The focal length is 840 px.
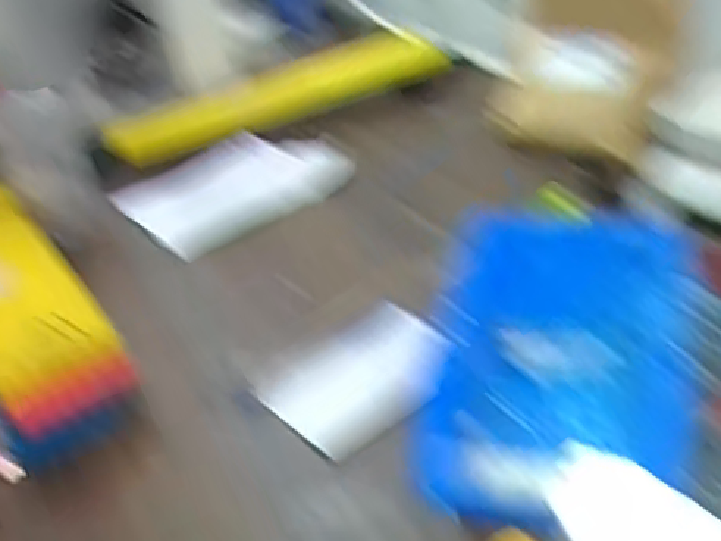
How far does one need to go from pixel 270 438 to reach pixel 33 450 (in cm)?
15.0

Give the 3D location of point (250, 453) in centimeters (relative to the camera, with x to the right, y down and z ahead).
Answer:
(-6.7, 11.1, 51.3)

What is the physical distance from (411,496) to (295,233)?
36.9 centimetres

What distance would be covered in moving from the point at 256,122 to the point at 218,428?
49.3 centimetres

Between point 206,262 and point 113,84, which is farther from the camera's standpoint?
point 113,84

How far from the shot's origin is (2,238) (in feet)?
2.172

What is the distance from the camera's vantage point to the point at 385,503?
0.443 metres

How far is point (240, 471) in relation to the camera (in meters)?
0.503

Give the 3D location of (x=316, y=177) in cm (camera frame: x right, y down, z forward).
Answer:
(-4.5, -9.4, 85.3)

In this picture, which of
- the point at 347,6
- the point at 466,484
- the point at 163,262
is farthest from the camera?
the point at 347,6

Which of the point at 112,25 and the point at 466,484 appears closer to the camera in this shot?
the point at 466,484

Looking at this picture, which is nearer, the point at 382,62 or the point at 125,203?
the point at 125,203

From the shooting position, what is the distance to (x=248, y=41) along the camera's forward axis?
4.257 feet

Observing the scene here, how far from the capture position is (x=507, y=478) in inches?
16.37

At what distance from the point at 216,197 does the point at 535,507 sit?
0.518m

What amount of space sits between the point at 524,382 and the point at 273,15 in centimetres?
92.7

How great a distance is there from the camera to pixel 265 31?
1.305 meters

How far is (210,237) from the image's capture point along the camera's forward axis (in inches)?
33.84

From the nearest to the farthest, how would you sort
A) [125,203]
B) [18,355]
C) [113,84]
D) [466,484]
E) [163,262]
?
[466,484] < [18,355] < [163,262] < [125,203] < [113,84]

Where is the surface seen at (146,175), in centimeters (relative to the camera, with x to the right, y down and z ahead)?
(-22.5, -9.9, 88.1)

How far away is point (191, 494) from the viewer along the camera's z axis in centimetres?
49.8

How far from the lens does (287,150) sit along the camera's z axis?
2.720 ft

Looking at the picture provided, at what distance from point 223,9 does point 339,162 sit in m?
0.439
